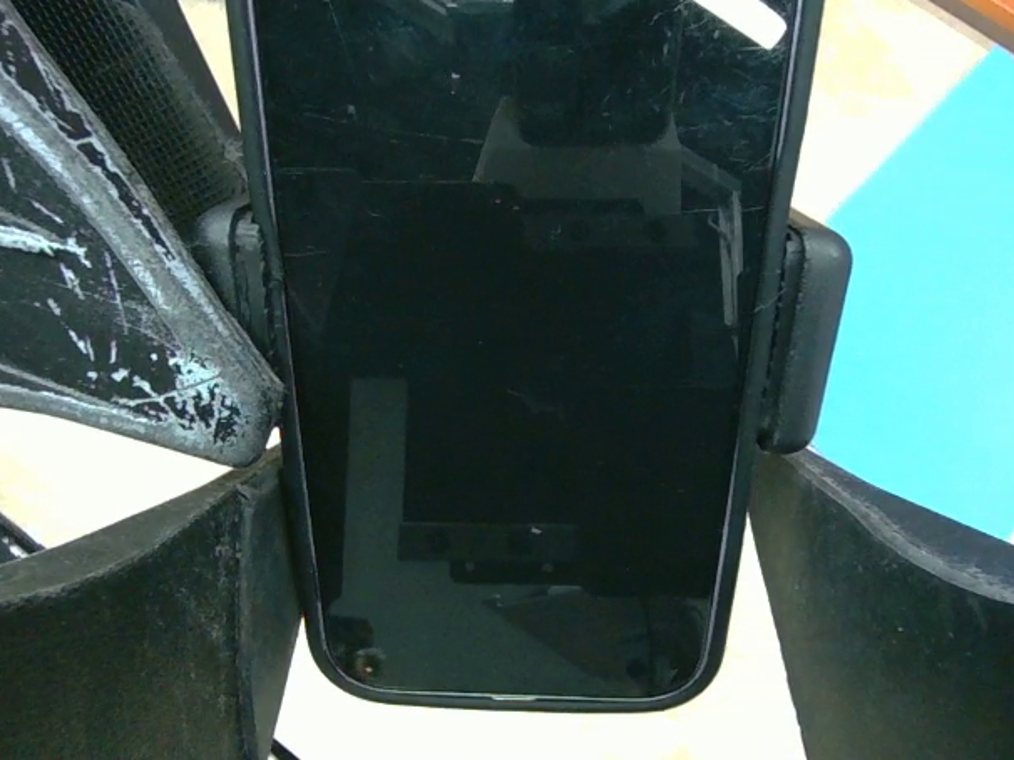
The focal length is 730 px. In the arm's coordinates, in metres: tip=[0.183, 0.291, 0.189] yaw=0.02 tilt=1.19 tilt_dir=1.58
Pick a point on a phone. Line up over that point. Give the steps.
Phone: at (522, 116)
Spot straight below the gripper: (536, 444)
Error right in the image ≈ -0.003 m
Error up in the image ≈ 0.029 m
Image right, in the arm's axes = (cos(yaw), sin(yaw)) = (cos(0.02), sin(0.02)) = (1.000, 0.020)
Image up, in the arm's axes = (-sin(yaw), cos(yaw)) = (-0.020, 1.000)
Move = error right × image right + error up × image up = -0.003 × (1.000, 0.020) + 0.029 × (-0.020, 1.000) = (-0.004, 0.029) m
Target = tip + move = (0.183, 0.291) + (-0.004, 0.029) = (0.179, 0.320) m
Distance to move = √((-0.004)² + 0.029²) = 0.029 m
Lined up already (within 0.02 m)? 0.029 ≥ 0.02, so no
